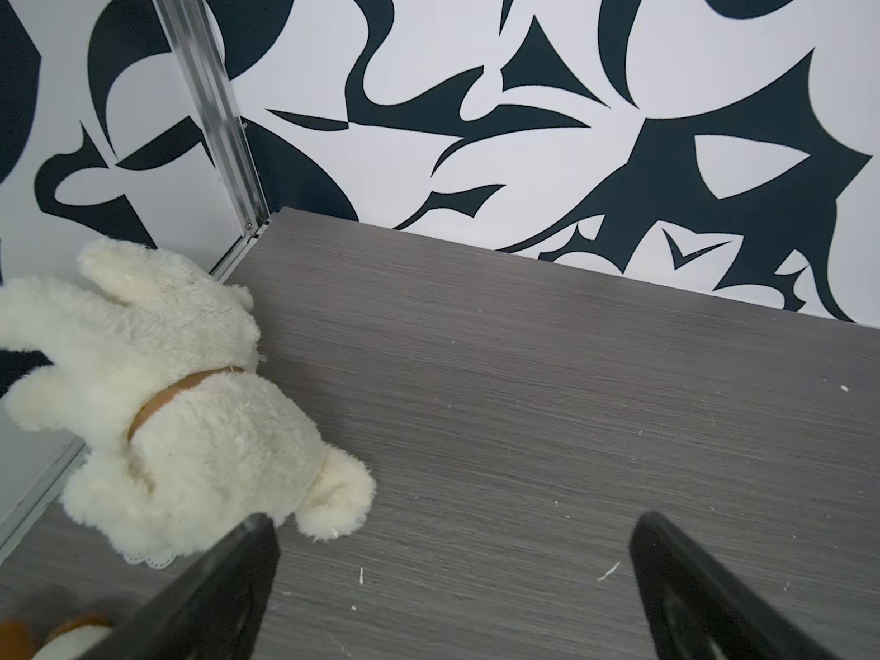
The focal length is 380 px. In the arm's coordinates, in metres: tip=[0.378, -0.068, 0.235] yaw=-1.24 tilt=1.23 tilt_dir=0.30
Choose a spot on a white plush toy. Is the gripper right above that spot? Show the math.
White plush toy: pixel (152, 353)
Where the gripper would land: (412, 641)
Gap right in the picture ≈ -0.190 m
Gap up in the picture ≈ 0.134 m
Picture right, in the arm's axes = (cos(yaw), sin(yaw)) = (cos(-1.24), sin(-1.24)) = (0.325, -0.946)
Picture up, in the arm's axes = (-sin(yaw), cos(yaw)) = (0.946, 0.325)
Move = gap right * picture right + gap up * picture up = -0.190 * (0.325, -0.946) + 0.134 * (0.946, 0.325) = (0.065, 0.223) m
Target = tip + move = (0.378, -0.068) + (0.065, 0.223) = (0.443, 0.155) m
Distance to move = sqrt(0.065^2 + 0.223^2) = 0.232 m
Lined up (within 0.02 m)? 0.232 >= 0.02, so no
